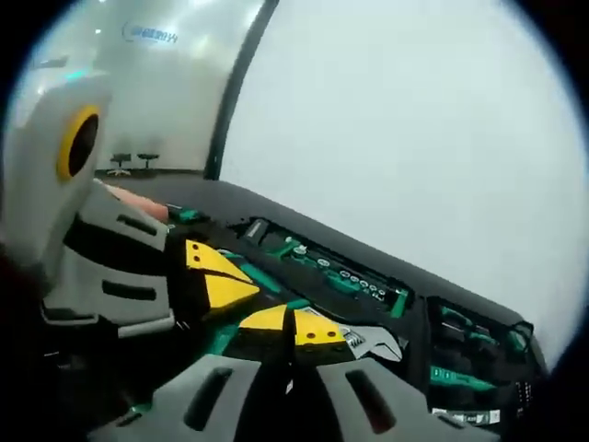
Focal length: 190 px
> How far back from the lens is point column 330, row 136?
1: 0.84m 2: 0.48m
2
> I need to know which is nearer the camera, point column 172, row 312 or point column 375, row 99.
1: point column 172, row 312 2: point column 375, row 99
1
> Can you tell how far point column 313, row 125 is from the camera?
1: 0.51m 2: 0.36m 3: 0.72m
1
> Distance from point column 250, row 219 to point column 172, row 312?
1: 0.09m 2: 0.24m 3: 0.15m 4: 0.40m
2
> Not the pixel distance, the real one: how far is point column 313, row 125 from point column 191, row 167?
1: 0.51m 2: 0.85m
1
